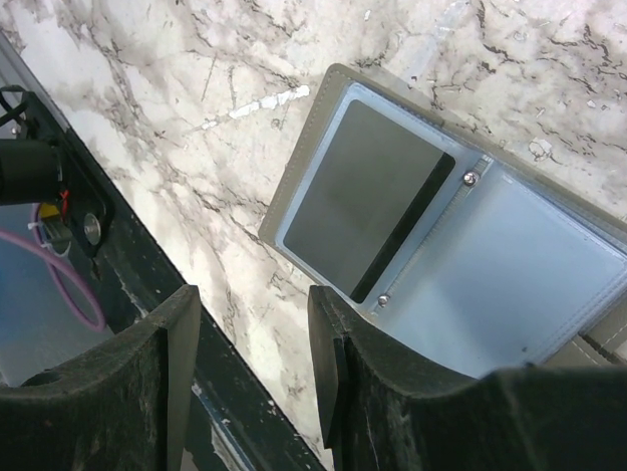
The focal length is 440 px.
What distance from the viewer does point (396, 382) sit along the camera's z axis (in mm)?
67

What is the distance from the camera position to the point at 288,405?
0.280m

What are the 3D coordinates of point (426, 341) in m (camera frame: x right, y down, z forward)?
(0.051, 0.048, 0.201)

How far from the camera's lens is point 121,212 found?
372 mm

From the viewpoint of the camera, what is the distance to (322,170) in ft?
0.706

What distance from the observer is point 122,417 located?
0.067 m

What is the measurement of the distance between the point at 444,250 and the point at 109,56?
31.0 cm

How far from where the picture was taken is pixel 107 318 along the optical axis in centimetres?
40.8

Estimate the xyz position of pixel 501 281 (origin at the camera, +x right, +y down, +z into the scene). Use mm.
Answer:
(73, 18, 176)

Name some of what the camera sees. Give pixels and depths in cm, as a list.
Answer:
- card holder (489, 266): 17.8 cm

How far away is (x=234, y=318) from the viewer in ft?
0.983

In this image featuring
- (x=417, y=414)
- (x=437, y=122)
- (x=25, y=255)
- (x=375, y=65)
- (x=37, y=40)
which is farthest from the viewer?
(x=25, y=255)

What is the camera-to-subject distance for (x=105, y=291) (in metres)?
0.401

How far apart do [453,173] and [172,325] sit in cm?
13.2

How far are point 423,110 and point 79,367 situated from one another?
0.168 metres

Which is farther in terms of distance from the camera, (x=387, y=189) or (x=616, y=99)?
(x=387, y=189)

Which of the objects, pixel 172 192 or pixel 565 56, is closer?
pixel 565 56

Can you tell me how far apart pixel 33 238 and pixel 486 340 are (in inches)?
19.69
